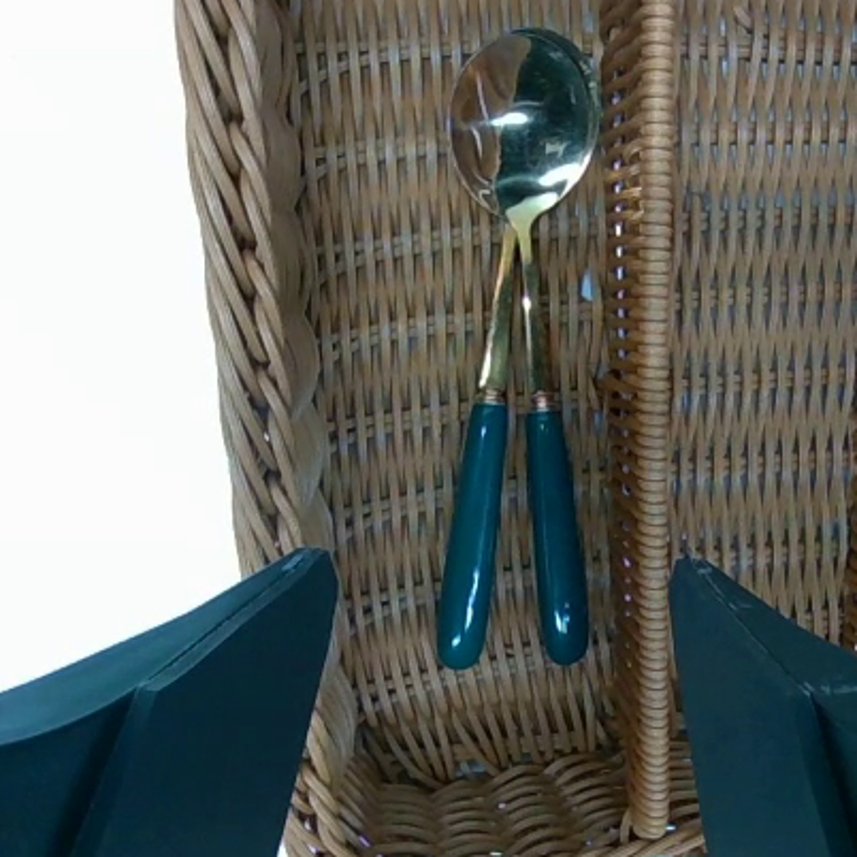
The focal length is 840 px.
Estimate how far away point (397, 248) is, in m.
0.241
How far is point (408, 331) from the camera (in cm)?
24.6
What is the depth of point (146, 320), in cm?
23.9
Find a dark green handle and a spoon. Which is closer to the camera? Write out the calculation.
Dark green handle: pixel (470, 566), depth ≈ 25.2 cm
Spoon: pixel (525, 96), depth ≈ 21.5 cm
Depths: 21.5 < 25.2
Closer to the camera: spoon
